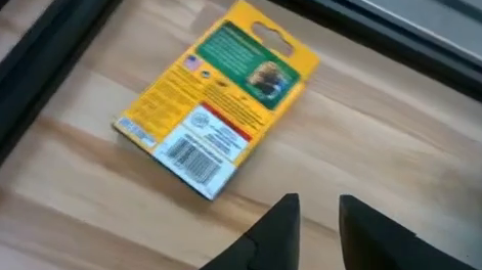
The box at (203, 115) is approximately 7.0 cm in width.
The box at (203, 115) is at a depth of 19.7 cm.
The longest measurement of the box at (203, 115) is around 11.4 cm.
